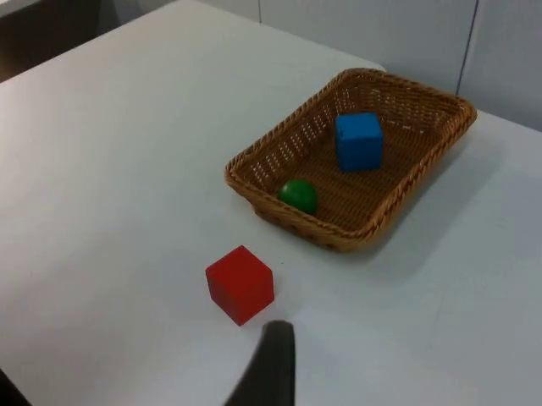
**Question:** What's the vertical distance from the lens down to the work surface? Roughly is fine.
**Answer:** 43cm.

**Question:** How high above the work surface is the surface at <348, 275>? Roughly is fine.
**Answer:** 0cm.

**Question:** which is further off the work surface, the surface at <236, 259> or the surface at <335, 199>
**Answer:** The surface at <236, 259>.

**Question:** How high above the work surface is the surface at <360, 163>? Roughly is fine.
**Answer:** 3cm.

